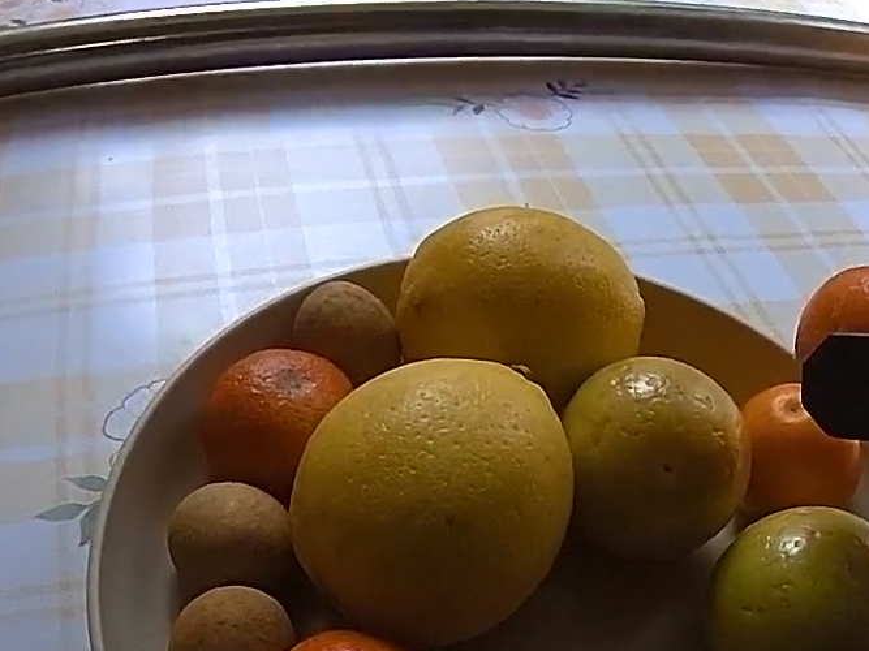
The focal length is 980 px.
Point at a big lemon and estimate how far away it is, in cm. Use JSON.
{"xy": [434, 491], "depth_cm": 17.5}
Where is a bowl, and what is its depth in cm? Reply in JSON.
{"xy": [607, 633], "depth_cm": 22.2}
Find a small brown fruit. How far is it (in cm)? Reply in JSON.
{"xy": [231, 638], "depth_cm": 17.5}
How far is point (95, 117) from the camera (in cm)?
32.3
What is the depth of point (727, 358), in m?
0.270
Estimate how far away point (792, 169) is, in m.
0.388
